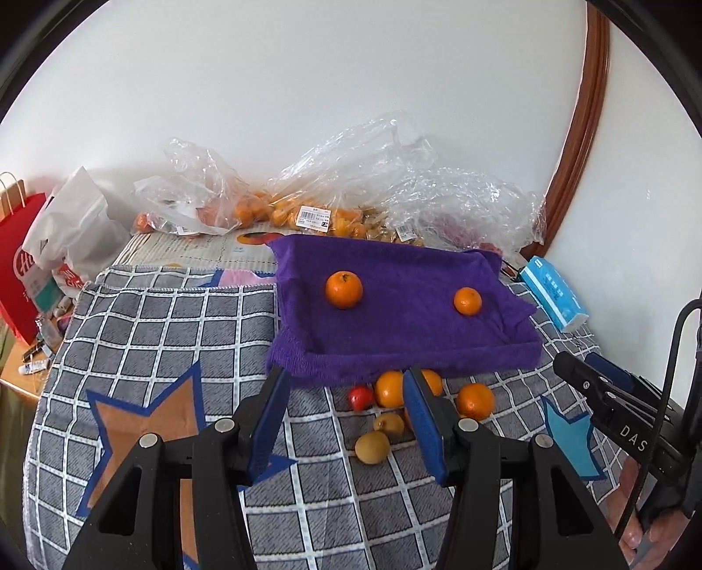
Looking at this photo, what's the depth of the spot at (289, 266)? It's about 30.0 centimetres away.
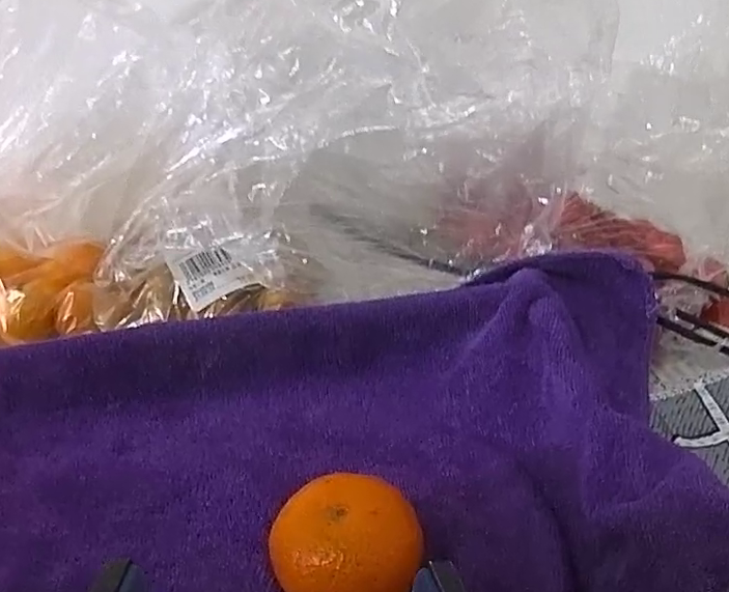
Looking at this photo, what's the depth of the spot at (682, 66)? It's about 35.0 centimetres away.
